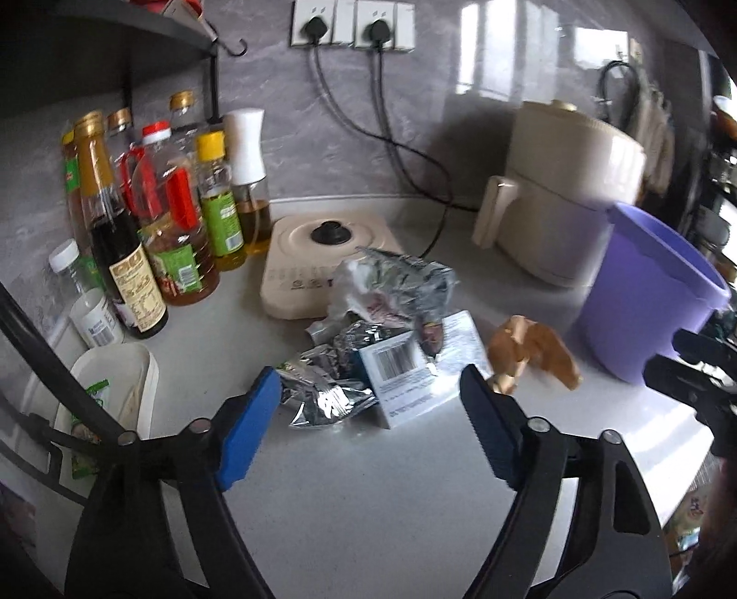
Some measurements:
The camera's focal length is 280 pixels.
The spot at (x=311, y=287) appears at a camera distance of twenty-nine centimetres.
The depth of the spot at (x=497, y=385) is twenty-two centimetres.
In camera coordinates, the spot at (x=371, y=356) has a depth of twenty centimetres.
